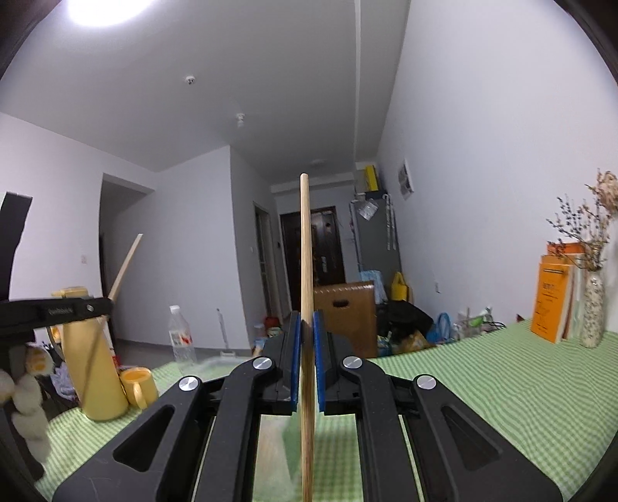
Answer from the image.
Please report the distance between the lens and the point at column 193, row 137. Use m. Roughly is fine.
2.5 m
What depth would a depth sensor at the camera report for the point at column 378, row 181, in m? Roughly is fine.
3.5 m
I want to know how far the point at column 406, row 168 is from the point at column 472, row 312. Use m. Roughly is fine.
1.5 m
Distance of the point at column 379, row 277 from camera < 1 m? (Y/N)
N
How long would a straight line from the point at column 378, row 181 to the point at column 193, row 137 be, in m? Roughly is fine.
2.8 m
